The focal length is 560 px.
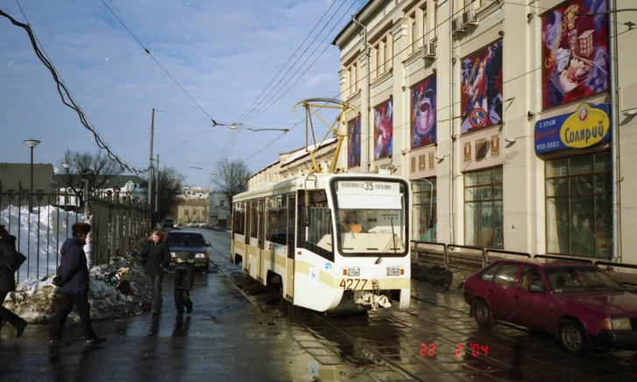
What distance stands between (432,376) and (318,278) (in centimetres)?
385

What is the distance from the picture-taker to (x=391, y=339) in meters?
9.68

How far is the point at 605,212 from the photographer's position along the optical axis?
51.0 ft

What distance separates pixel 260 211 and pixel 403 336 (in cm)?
683

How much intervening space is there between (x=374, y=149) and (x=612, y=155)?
1750 centimetres

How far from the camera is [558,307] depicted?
8.84m

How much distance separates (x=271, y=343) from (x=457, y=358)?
2.96 m

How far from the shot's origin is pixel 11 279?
27.7 feet

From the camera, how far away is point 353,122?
116 ft

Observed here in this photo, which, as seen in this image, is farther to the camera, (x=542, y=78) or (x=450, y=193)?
(x=450, y=193)

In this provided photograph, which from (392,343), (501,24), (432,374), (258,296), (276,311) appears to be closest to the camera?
(432,374)

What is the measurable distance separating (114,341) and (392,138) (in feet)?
70.8

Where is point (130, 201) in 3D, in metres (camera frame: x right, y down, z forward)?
(-8.17, 0.44, 24.17)

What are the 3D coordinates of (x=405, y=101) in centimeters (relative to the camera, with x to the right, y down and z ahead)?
(425, -441, 2733)

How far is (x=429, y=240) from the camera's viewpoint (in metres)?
25.2

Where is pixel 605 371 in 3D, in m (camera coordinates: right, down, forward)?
(3.94, 2.47, 7.63)

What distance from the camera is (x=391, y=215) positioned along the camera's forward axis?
11.2 m

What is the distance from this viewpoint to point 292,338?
9.57 m

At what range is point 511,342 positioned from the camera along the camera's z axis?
9.59m

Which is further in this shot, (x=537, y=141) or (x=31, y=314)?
(x=537, y=141)

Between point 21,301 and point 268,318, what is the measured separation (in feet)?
15.5

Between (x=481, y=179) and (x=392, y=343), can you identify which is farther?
(x=481, y=179)

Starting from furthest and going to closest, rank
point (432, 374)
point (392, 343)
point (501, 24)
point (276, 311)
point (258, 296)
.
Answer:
point (501, 24) → point (258, 296) → point (276, 311) → point (392, 343) → point (432, 374)
